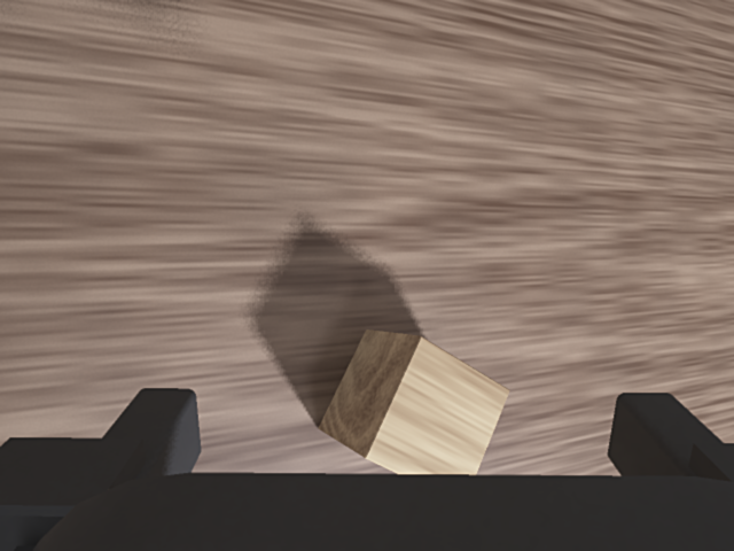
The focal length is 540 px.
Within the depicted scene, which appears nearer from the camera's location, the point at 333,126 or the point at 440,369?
the point at 440,369

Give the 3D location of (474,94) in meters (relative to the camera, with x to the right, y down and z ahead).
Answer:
(0.056, -0.094, 0.281)

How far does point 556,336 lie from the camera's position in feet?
0.980

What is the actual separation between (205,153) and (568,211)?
200 mm

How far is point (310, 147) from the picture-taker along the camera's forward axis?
0.240 metres

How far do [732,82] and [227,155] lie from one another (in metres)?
0.361

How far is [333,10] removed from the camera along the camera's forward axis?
248mm

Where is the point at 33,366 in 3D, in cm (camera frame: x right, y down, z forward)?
(-11.9, 3.2, 19.2)

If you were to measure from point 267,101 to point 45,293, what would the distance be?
11.6 centimetres

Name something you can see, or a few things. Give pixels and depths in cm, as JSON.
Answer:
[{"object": "cube", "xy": [414, 406], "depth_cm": 20.2}]

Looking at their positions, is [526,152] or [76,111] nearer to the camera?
[76,111]

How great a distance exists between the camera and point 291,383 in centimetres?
23.2

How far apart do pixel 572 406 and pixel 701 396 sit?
0.113m

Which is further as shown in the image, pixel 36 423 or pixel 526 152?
pixel 526 152

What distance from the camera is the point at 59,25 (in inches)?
7.85

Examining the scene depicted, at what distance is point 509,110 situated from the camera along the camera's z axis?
290 mm

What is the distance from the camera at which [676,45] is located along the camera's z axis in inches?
13.90

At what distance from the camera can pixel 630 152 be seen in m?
0.330
